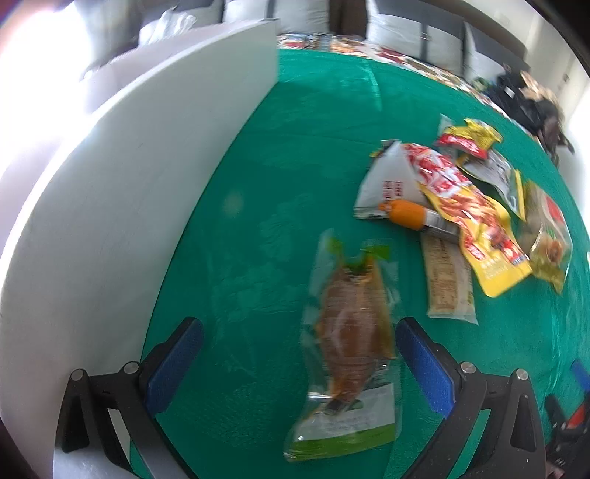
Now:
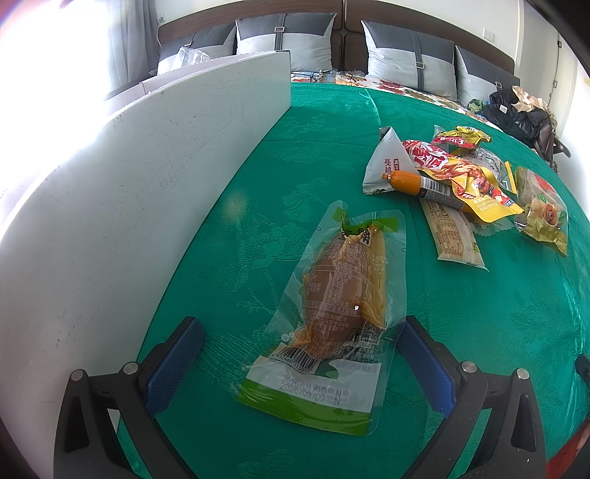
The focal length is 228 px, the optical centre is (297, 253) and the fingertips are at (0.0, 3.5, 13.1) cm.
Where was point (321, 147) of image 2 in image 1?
[309, 144]
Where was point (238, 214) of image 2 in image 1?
[208, 247]
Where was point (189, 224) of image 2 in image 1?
[161, 255]
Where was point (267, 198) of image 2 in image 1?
[242, 224]
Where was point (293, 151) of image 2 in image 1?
[276, 150]
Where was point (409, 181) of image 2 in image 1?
[411, 215]
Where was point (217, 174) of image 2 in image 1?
[189, 186]
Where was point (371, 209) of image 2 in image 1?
[363, 238]
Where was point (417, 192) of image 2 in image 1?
[419, 228]
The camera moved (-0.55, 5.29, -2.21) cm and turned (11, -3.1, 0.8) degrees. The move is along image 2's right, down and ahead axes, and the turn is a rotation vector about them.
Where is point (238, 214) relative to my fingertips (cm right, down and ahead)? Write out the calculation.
Same point in image 1: (208, 247)
Lens distortion: small
Without the rotation = (208, 247) rotated by (-11, 3.1, -0.8) degrees = (221, 292)
Disparity in y = 292 - 214 = 78 px
Pixels from centre = 292 - 253 = 39 px
Depth = (focal length * move down - pixels from centre * move ahead) / disparity = (228 * 5.29 - 39 * (-2.21)) / 78 = (1206.12 - (-86.19)) / 78 = 1292.31 / 78 = 16.6 cm
Right of the camera: about -4.5 cm
Down from the camera: about -3.0 cm
From the fingertips = (right, down, depth) - fingertips = (-4.5, -3.0, 16.6) - (0.0, 3.5, 13.1) = (-4.5, -6.5, 3.5) cm
Between the fingers? no
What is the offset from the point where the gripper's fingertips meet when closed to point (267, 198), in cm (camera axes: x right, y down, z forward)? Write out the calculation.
Same point in image 1: (242, 224)
Lens distortion: small
Without the rotation = (242, 224) rotated by (-11, 3.1, -0.8) degrees = (255, 269)
Disparity in y = 269 - 198 = 71 px
Pixels from centre = 269 - 253 = 16 px
Depth = (focal length * move down - pixels from centre * move ahead) / disparity = (228 * 5.29 - 16 * (-2.21)) / 71 = (1206.12 - (-35.36)) / 71 = 1241.48 / 71 = 17.5 cm
Right of the camera: about -2.4 cm
Down from the camera: about -4.4 cm
From the fingertips = (right, down, depth) - fingertips = (-2.4, -4.4, 17.5) - (0.0, 3.5, 13.1) = (-2.4, -7.9, 4.4) cm
Between the fingers? no
